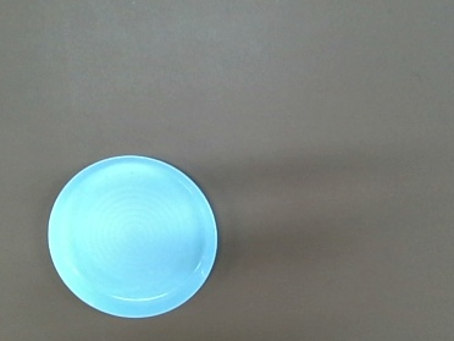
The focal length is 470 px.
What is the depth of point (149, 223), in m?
0.53
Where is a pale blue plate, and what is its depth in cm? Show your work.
Location: (133, 238)
Edge pixels: (49, 237), (216, 237)
Size in the image = 216 − 49 = 167 px
Actual size ≈ 18.7 cm
Distance from the camera = focal length × actual size ÷ size in the image = 470 × 18.7 ÷ 167 = 52.6 cm
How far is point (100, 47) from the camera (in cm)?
49.3
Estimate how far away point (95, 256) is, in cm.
54.0
